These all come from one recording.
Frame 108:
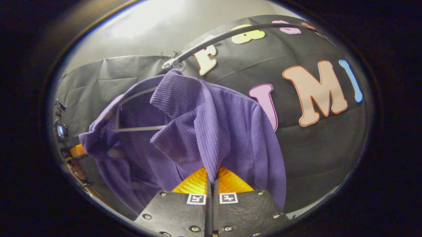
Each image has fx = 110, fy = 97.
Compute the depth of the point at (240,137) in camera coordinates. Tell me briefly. The point at (240,137) is at a depth of 6.2 in.
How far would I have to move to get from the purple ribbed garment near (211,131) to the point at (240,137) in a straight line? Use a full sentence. Measured point to point, the purple ribbed garment near (211,131) and the point at (240,137) are 2.5 in apart.
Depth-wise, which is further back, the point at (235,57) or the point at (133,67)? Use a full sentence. Of the point at (235,57) and the point at (133,67), the one farther from the camera is the point at (133,67).
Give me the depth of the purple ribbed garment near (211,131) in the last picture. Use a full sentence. Relative to the camera, the purple ribbed garment near (211,131) in the last picture sits at a depth of 4.5 in.
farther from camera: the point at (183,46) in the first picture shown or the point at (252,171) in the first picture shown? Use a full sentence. Depth comparison of the point at (183,46) in the first picture shown and the point at (252,171) in the first picture shown: the farther is the point at (183,46) in the first picture shown.
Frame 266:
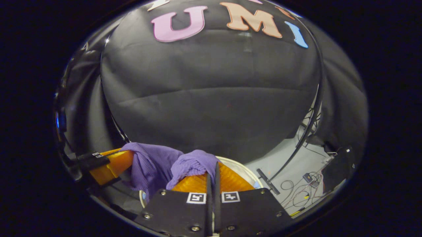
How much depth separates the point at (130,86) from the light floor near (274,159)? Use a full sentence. Seen from the camera, the light floor near (274,159) lies further off than the point at (130,86) by about 24.3 in.
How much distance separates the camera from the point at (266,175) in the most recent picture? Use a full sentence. The estimated depth of the point at (266,175) in the most recent picture from the camera is 34.0 in.
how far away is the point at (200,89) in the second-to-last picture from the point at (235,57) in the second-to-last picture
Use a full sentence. The point at (200,89) in the second-to-last picture lies at a distance from the point at (235,57) in the second-to-last picture of about 20.4 in.
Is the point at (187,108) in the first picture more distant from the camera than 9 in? no
